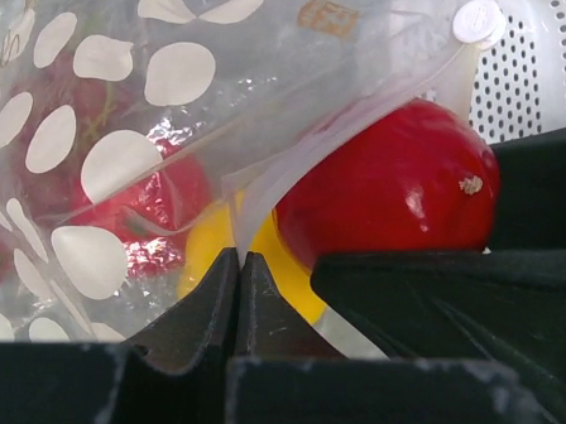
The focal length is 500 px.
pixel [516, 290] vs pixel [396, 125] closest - Pixel [516, 290]
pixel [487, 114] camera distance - 41 cm
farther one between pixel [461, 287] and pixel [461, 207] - Pixel [461, 207]
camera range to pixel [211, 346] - 8 cm
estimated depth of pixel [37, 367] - 3 cm
